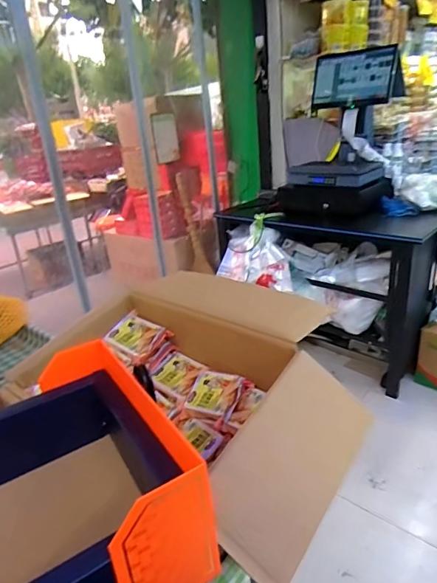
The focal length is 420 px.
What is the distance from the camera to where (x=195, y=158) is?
271.7 centimetres

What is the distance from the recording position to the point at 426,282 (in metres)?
1.675

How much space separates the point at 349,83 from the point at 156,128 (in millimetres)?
1113

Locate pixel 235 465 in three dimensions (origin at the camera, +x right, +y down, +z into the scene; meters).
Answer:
(0.020, 0.195, 0.468)

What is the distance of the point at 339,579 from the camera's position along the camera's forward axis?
1.092 meters

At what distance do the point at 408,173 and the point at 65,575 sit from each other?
200.0 cm

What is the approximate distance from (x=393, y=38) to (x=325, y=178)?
3.229 ft

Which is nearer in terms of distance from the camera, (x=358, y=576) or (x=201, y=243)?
(x=358, y=576)

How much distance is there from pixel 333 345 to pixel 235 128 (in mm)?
1354

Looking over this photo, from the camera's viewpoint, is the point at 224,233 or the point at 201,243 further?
the point at 201,243

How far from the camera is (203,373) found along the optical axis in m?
0.753

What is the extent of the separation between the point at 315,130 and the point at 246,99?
1.542ft

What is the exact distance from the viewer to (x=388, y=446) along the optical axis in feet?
4.772

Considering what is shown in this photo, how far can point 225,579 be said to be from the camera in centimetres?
50.3

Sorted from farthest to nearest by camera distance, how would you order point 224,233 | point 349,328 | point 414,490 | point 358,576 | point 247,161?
point 247,161
point 224,233
point 349,328
point 414,490
point 358,576

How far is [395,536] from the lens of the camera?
1.207 meters

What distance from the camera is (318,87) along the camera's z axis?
1.925 m

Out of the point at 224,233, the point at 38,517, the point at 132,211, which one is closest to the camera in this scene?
the point at 38,517

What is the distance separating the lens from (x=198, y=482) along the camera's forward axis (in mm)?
309

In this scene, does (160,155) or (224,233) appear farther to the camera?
(160,155)

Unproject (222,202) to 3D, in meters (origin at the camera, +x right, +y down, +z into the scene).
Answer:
(0.026, -0.577, 2.699)

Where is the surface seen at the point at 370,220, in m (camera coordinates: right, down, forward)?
(0.625, -0.292, 1.708)

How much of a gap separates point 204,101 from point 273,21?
0.521 metres
